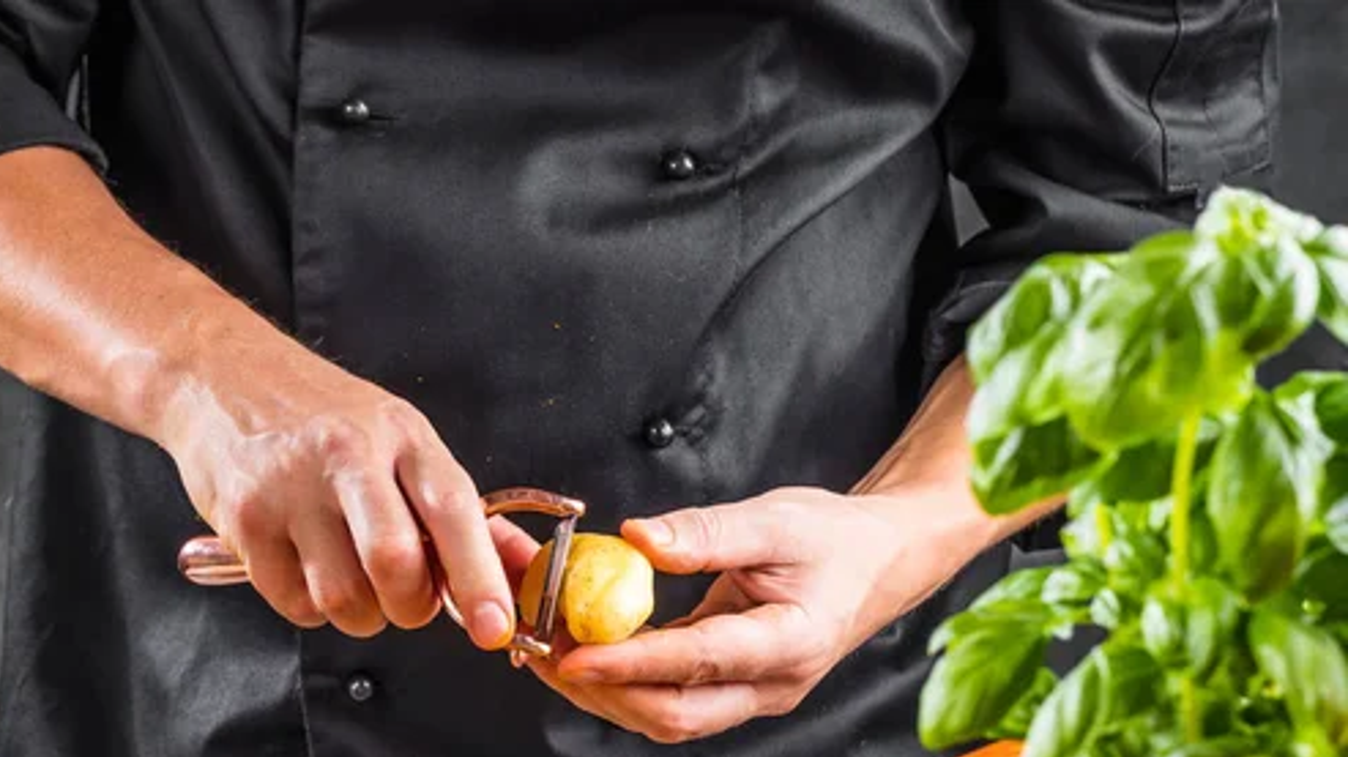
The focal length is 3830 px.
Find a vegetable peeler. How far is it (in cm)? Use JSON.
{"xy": [493, 504], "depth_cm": 174.3}
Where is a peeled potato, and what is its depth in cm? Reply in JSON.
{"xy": [594, 588], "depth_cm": 173.3}
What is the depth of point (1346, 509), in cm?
115.0
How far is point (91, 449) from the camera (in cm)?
211.3
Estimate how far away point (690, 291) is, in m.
1.99
